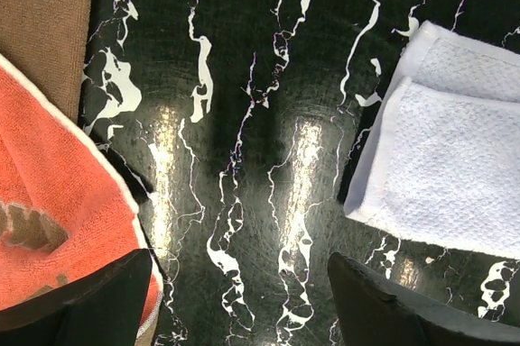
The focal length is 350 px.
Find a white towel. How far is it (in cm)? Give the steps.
Location: (442, 178)
Endpoints: (433, 242), (501, 49)
Size in pixels = √((501 - 433)² + (242 - 49)²) = 205 px
True size ≈ 12.9 cm
Depth = focal length × true size / size in pixels = 350 × 12.9 / 205 = 22.0 cm
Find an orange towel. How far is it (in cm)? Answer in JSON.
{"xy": [45, 213], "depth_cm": 23.6}
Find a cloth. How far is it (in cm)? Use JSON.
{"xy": [39, 32], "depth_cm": 20.3}
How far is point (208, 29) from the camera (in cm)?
21.4
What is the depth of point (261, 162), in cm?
24.2
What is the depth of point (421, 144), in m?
0.23
